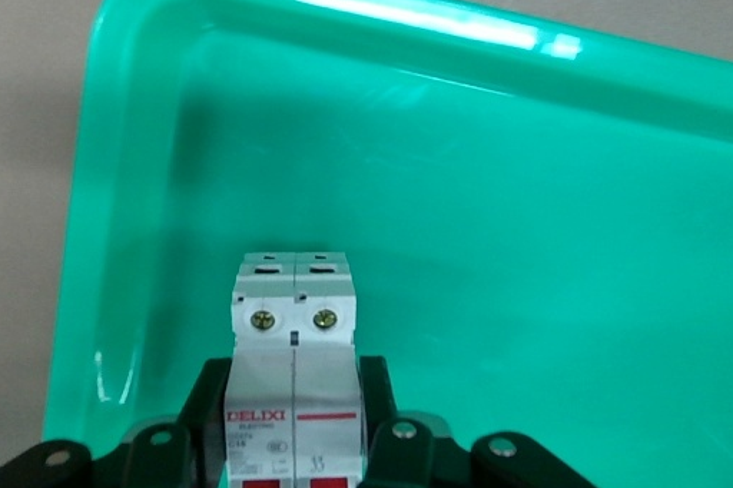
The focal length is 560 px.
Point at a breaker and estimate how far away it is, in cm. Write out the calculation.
Location: (294, 397)
Endpoints: (226, 389), (360, 389)
Size in pixels = 360 - 226 = 134 px
Real size ≈ 3.5 cm
Depth = focal length * real size / size in pixels = 560 * 3.5 / 134 = 14.6 cm
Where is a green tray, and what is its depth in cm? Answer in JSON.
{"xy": [551, 198], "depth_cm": 21.3}
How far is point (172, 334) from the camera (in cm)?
22.5
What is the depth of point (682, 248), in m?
0.217
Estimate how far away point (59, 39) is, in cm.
20.3
